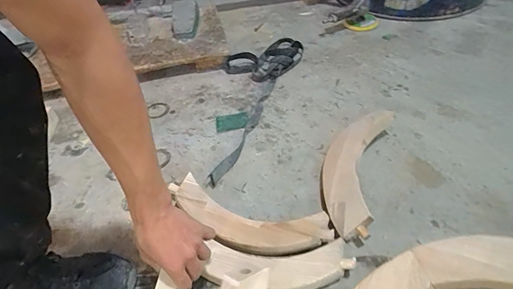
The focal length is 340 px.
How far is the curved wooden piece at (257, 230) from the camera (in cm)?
63.5
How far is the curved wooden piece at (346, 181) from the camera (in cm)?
69.5
